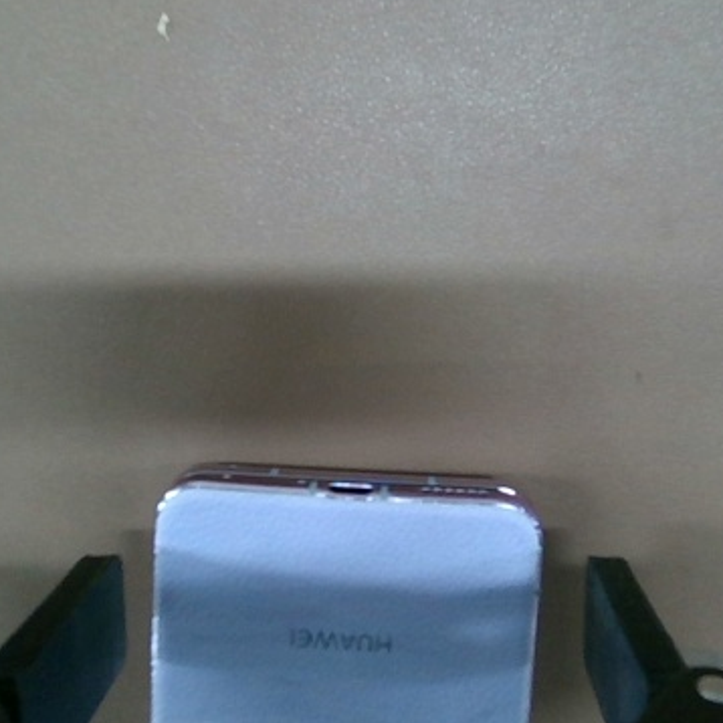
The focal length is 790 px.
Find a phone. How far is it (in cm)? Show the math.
Pixel: (346, 608)
Endpoints: (154, 609), (536, 609)
Apparent size = 536 - 154 = 382 px
Actual size ≈ 7.3 cm
Depth = focal length * actual size / apparent size = 790 * 7.3 / 382 = 15.1 cm
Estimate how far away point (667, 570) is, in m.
0.167
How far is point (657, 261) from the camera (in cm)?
16.1
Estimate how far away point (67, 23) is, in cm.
15.3
